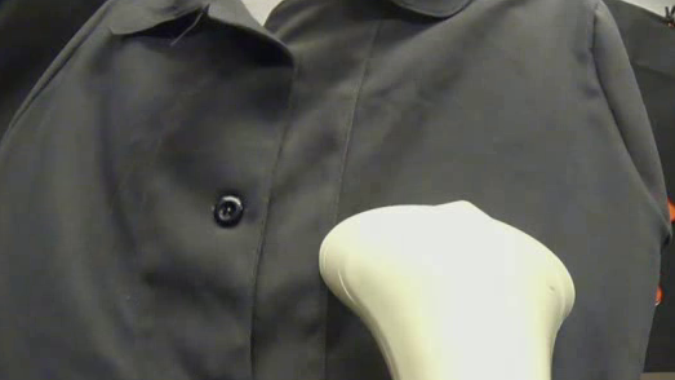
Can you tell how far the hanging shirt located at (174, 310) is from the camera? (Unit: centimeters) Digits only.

18.4

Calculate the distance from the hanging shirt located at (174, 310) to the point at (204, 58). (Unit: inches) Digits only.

5.8

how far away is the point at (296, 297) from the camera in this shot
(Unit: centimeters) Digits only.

17.9

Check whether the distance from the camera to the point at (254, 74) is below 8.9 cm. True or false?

false

